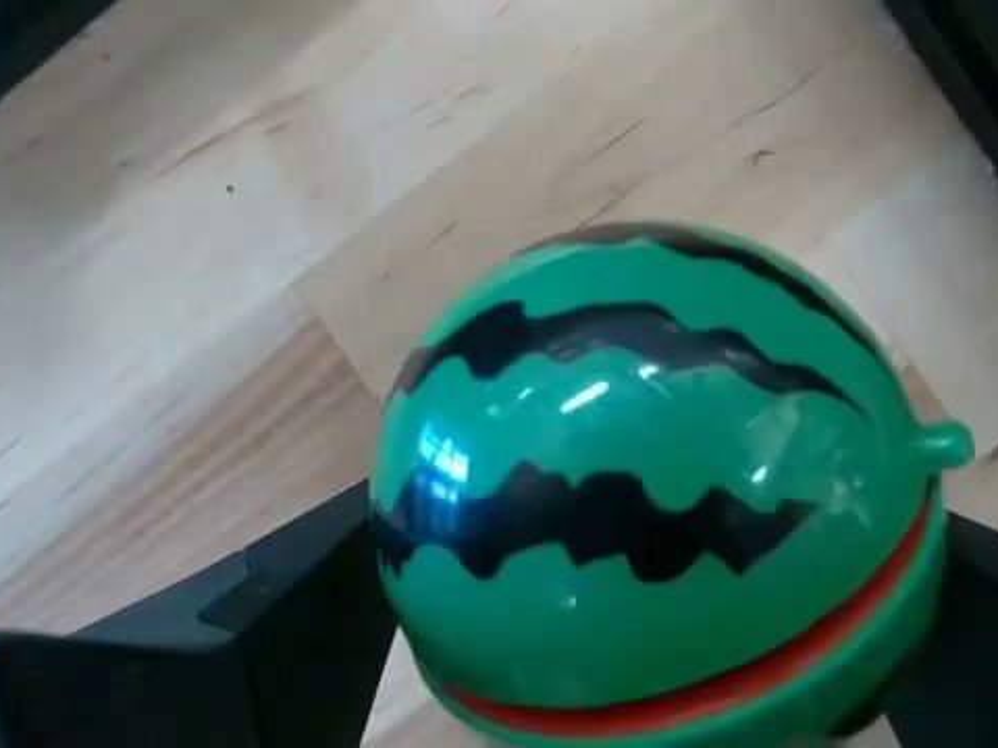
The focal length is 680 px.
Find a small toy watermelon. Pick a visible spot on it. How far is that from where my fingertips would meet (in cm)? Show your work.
Where the fingertips would meet: pixel (615, 492), depth ≈ 10.9 cm
Small toy watermelon: pixel (660, 508), depth ≈ 6.1 cm
Ahead = object depth - fingertip depth = 6.1 - 10.9 = -4.8 cm
Right of the fingertips ≈ -0.1 cm
Down from the fingertips ≈ -0.7 cm
Distance = √(ahead² + right² + down²) = √((-4.8)² + (-0.1)² + (-0.7)²) = 4.9 cm
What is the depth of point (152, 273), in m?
0.114
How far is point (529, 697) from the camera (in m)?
0.064
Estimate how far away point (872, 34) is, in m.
0.103
